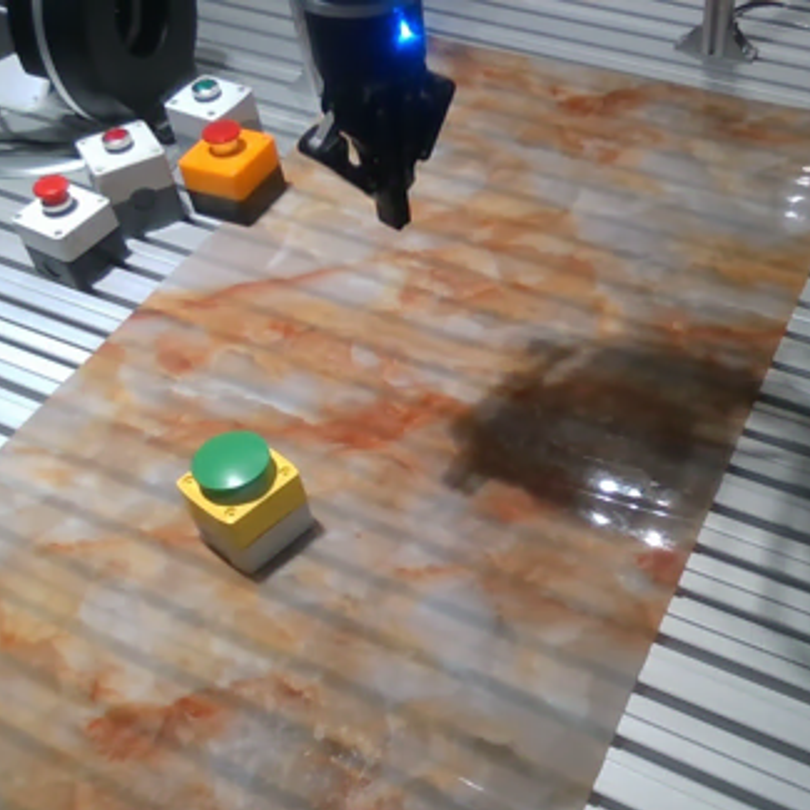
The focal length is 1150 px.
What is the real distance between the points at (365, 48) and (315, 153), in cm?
7.8
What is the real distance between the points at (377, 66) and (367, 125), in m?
0.053
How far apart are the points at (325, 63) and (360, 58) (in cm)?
2.8
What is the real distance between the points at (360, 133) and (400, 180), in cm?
6.3
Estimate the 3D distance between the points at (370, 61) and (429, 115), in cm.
9.8
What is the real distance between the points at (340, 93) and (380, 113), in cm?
3.0
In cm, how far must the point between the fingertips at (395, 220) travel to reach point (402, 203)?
1.7
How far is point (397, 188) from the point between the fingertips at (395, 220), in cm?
2.7
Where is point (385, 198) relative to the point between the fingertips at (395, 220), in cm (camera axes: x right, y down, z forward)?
-0.3, -1.0, -3.0
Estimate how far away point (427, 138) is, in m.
0.809
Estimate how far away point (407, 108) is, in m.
0.769
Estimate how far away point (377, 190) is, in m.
0.804
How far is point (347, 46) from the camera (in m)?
0.706
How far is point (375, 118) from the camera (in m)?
0.754
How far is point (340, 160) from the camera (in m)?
0.755
